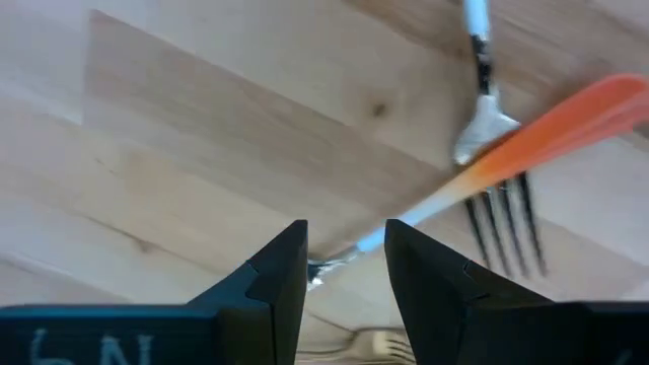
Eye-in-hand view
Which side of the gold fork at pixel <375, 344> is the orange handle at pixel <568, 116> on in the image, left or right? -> Right
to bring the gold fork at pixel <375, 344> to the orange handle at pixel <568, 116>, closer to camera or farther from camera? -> Closer
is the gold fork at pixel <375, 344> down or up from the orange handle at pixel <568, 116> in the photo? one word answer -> Down
